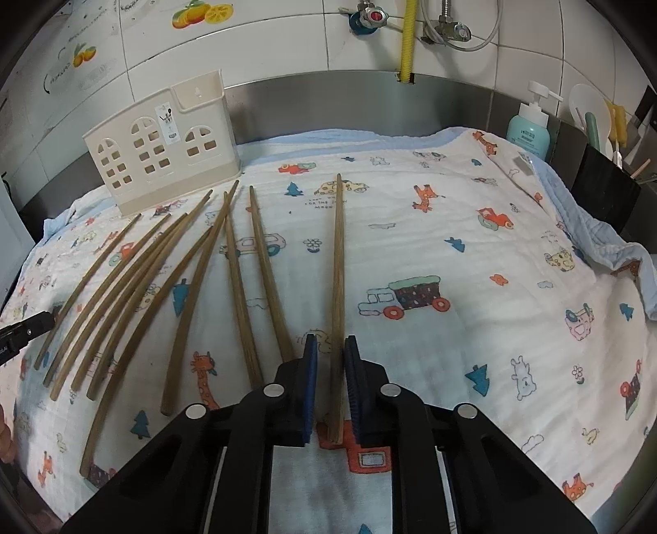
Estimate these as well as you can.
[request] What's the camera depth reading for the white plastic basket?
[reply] approx. 220 mm
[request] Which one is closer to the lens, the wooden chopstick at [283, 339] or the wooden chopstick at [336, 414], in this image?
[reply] the wooden chopstick at [336, 414]
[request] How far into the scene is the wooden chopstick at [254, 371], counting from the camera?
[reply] approx. 127 mm
